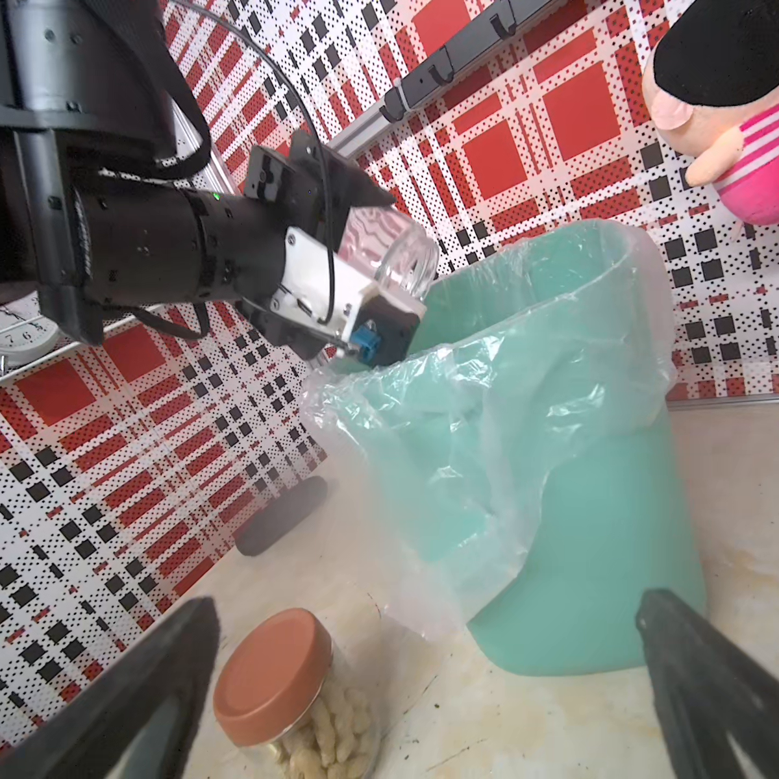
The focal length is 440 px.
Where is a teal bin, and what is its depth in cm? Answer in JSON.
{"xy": [508, 433], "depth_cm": 22.1}
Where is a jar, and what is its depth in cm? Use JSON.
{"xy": [292, 707], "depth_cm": 28.4}
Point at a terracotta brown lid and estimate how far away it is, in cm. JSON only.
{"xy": [274, 669], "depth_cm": 30.1}
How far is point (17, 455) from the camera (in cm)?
60.5
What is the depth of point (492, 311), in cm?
41.2
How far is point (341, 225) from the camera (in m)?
0.269
